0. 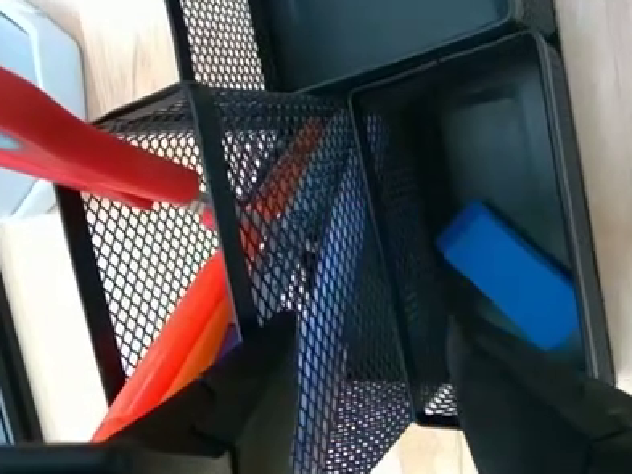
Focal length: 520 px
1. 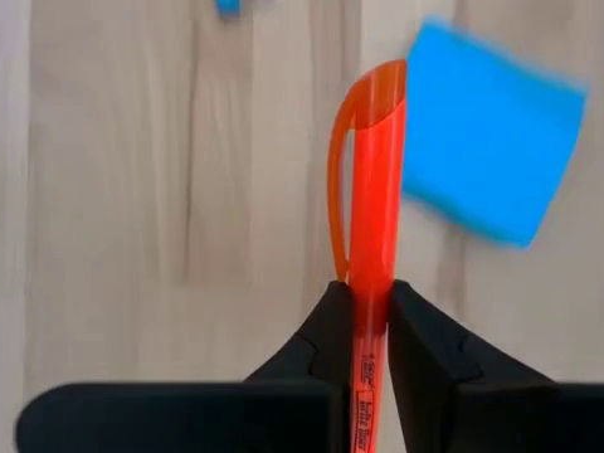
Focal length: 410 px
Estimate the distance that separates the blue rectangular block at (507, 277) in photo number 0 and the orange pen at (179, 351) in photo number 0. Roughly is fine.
4 in
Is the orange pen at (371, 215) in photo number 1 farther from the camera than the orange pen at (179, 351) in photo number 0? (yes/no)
no
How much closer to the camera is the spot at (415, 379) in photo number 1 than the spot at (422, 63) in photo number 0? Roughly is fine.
2 in
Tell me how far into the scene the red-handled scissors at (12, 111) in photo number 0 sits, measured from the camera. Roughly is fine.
3 in
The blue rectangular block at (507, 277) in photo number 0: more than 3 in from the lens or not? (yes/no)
yes
